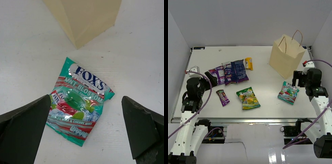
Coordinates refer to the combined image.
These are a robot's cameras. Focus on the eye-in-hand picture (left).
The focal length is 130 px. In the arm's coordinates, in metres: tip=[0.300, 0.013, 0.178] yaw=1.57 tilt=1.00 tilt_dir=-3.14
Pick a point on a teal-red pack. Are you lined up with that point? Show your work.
Teal-red pack: pixel (79, 100)
Spot straight below the gripper: (89, 99)
Error right in the picture ~ -0.020 m
Error up in the picture ~ -0.004 m
Picture right, in the arm's axes = (cos(yaw), sin(yaw)) = (cos(1.57), sin(1.57)) = (0.001, 1.000)
Picture up, in the arm's axes = (-sin(yaw), cos(yaw)) = (-1.000, 0.001)
Move = error right * picture right + error up * picture up = -0.020 * (0.001, 1.000) + (-0.004) * (-1.000, 0.001) = (0.004, -0.020) m
Target = tip + move = (0.300, 0.013) + (0.004, -0.020) = (0.304, -0.007) m
Distance to move = sqrt(0.004**2 + (-0.020)**2) = 0.02040 m
Lined up (within 0.02 m)? 0.02040 >= 0.02, so no
